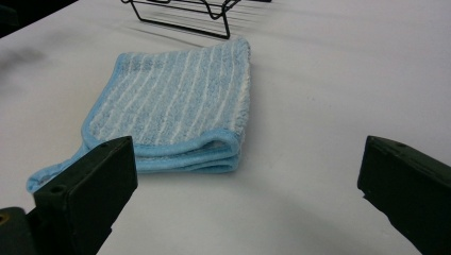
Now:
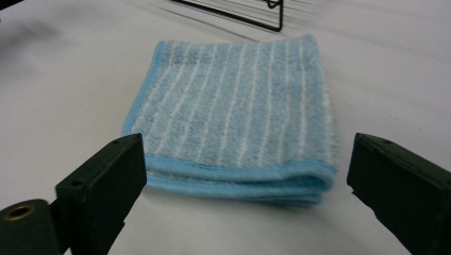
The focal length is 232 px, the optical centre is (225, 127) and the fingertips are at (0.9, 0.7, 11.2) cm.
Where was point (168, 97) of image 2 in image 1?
[124, 97]
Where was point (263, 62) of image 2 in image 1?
[204, 62]
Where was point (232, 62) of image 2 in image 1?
[179, 65]
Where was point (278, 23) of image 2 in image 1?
[225, 32]
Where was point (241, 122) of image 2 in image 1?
[179, 110]
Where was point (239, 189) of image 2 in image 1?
[171, 161]
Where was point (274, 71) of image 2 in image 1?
[212, 69]
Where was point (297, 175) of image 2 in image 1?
[208, 142]
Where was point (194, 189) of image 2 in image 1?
[136, 166]
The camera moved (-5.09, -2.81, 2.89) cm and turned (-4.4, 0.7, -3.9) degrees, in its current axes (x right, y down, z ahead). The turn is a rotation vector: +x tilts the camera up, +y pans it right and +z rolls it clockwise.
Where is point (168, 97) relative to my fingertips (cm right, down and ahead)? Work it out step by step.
In image 1: (124, 97)
Lens distortion: small
With the camera's turn undone = (124, 97) rotated by (4.4, -0.7, 3.9) degrees = (122, 71)
Disparity in x = 122 - 168 = -46 px
Pixels from centre = 122 - 225 = -103 px
Depth = (focal length * move right - pixels from centre * move ahead) / disparity = (232 * (-5.09) - (-103) * 2.89) / (-46) = (-1180.88 - (-297.67)) / (-46) = -883.21 / (-46) = 19.2 cm
Right of the camera = (x - centre x) * depth / focal length = (168 - 225) * 19.2 / 232 = -4.7 cm
Down from the camera = (y - centre y) * depth / focal length = (97 - 127) * 19.2 / 232 = -2.5 cm
From the fingertips = (right, down, depth) - fingertips = (-4.7, -2.5, 19.2) - (0.9, 0.7, 11.2) = (-5.6, -3.2, 8.0) cm
If I closed now, would that point be between the fingertips? no
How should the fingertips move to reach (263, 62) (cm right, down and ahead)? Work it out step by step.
In image 1: (204, 62)
Lens distortion: small
With the camera's turn undone = (204, 62) rotated by (4.4, -0.7, 3.9) degrees = (206, 41)
Disparity in x = 206 - 263 = -57 px
Pixels from centre = 206 - 225 = -19 px
Depth = (focal length * move right - pixels from centre * move ahead) / disparity = (232 * (-5.09) - (-19) * 2.89) / (-57) = (-1180.88 - (-54.91)) / (-57) = -1125.97 / (-57) = 19.8 cm
Right of the camera = (x - centre x) * depth / focal length = (263 - 225) * 19.8 / 232 = 3.2 cm
Down from the camera = (y - centre y) * depth / focal length = (62 - 127) * 19.8 / 232 = -5.5 cm
From the fingertips = (right, down, depth) - fingertips = (3.2, -5.5, 19.8) - (0.9, 0.7, 11.2) = (2.3, -6.2, 8.6) cm
If I closed now, would that point be between the fingertips? no
